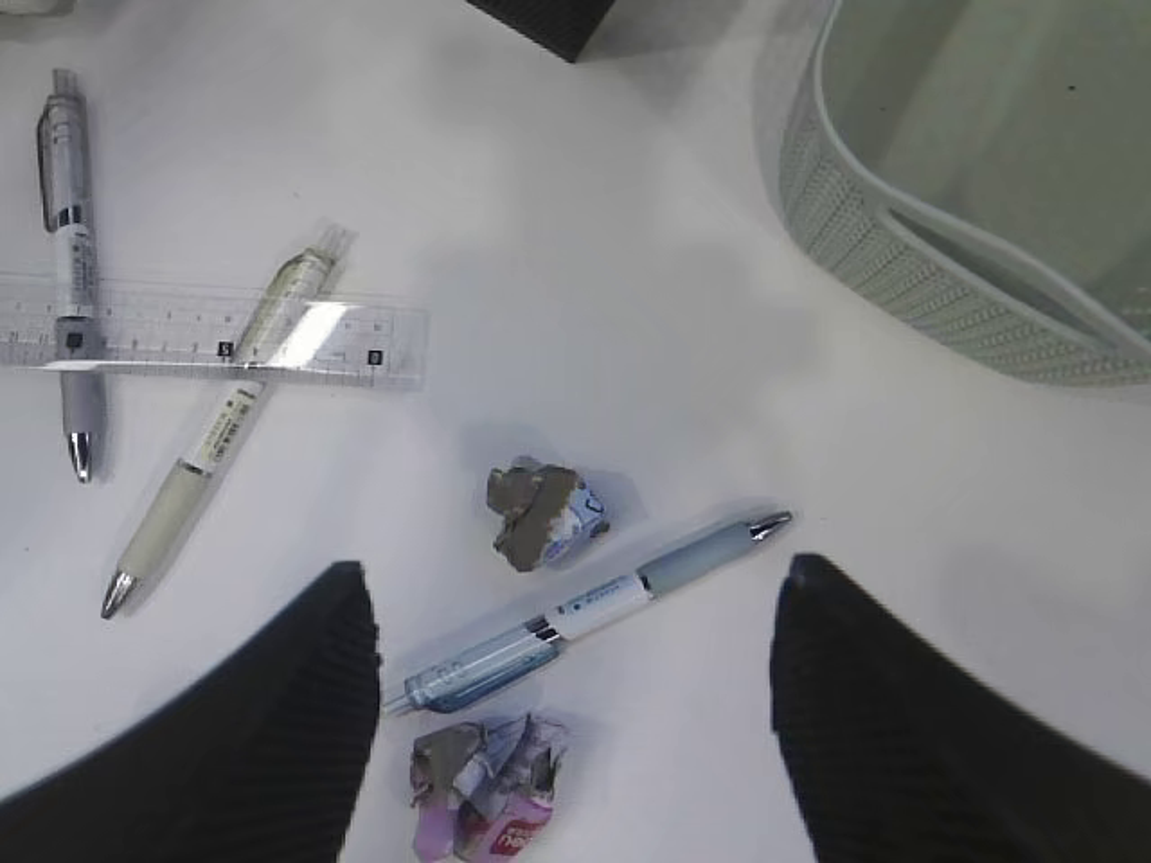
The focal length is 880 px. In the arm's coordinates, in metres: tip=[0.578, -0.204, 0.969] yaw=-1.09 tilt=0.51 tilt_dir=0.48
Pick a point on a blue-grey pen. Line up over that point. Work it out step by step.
Blue-grey pen: pixel (490, 666)
Where the gripper would land: (559, 522)
Gap right in the image ≈ -0.022 m
Gap up in the image ≈ -0.046 m
Image right, in the arm's axes = (cos(yaw), sin(yaw)) = (cos(-1.09), sin(-1.09)) = (0.462, -0.887)
Image up, in the arm's axes = (-sin(yaw), cos(yaw)) = (0.887, 0.462)
Move = gap right * image right + gap up * image up = -0.022 * (0.462, -0.887) + (-0.046) * (0.887, 0.462) = (-0.051, -0.002) m
Target = tip + move = (0.578, -0.204) + (-0.051, -0.002) = (0.527, -0.206) m
Length of the move = sqrt((-0.051)^2 + (-0.002)^2) = 0.051 m
Lined up before the move (within 0.02 m)? 0.051 >= 0.02, so no
